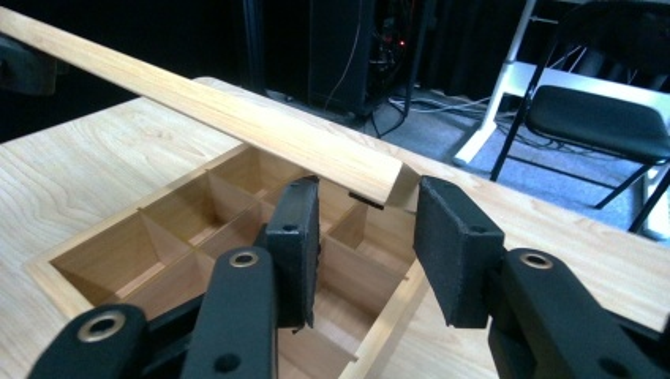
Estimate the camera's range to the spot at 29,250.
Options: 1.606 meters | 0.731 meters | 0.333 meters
0.333 meters
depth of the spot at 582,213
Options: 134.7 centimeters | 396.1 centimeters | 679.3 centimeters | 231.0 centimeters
134.7 centimeters
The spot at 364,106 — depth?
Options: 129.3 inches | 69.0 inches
69.0 inches
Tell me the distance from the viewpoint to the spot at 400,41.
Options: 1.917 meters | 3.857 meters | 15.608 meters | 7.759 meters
1.917 meters
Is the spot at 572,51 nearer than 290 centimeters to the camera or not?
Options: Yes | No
Yes
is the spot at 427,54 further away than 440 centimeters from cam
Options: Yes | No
No
